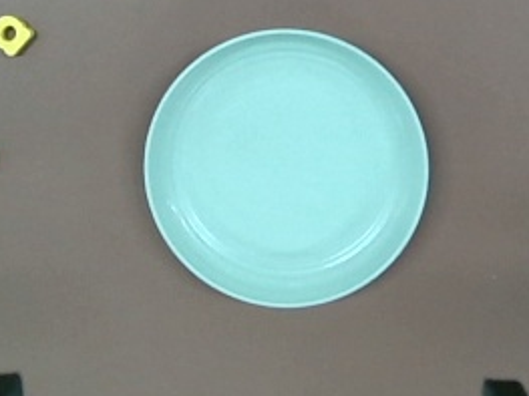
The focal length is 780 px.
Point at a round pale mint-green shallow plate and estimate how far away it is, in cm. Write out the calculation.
Pixel: (286, 149)
Edge pixels: (145, 168), (427, 168)
Size in pixels = 427 - 145 = 282 px
Actual size ≈ 19.8 cm
Distance = focal length * actual size / size in pixels = 780 * 19.8 / 282 = 54.8 cm
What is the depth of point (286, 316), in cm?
58.5
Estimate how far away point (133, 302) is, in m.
0.586
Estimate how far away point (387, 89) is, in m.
0.540
